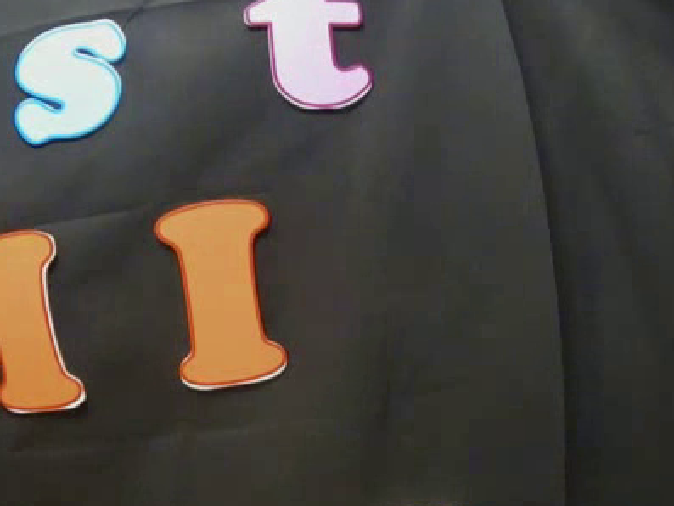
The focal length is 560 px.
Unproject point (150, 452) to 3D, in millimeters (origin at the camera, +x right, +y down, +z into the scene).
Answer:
(-303, 352, 773)

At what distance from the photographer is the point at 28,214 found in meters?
0.75

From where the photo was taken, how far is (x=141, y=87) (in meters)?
0.79

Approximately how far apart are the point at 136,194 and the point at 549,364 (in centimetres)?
74.6

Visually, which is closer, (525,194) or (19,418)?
(19,418)

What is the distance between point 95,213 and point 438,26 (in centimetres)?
67.5

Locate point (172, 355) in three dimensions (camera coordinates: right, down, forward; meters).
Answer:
(-0.253, 0.173, 0.788)

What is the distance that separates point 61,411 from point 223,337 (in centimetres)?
30.3

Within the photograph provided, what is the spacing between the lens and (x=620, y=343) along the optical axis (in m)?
0.77

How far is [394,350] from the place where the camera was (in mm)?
845

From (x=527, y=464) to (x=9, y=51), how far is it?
1.23 m

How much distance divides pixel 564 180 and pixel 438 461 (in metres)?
0.59

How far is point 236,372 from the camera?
802mm

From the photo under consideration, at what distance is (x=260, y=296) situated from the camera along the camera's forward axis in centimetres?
81.6

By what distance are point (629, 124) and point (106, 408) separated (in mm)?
958

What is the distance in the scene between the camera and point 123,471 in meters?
0.76

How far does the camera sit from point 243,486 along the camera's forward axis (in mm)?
795

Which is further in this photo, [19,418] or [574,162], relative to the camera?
[574,162]

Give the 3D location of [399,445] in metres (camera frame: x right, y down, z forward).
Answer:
(0.102, 0.358, 0.834)

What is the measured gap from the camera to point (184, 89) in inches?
31.62

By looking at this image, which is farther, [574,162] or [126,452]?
[574,162]
